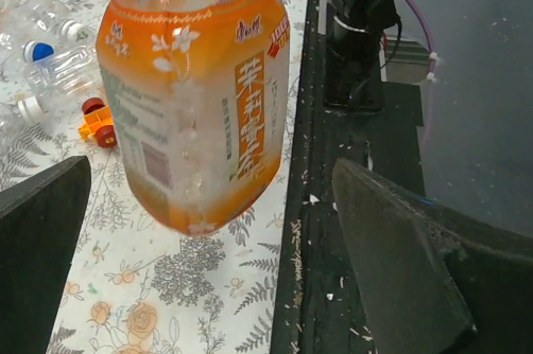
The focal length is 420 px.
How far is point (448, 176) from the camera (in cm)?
44.1
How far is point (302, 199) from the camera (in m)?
0.441
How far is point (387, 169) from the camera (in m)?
0.450
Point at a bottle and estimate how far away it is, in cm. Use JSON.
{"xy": [194, 49], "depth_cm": 17.9}
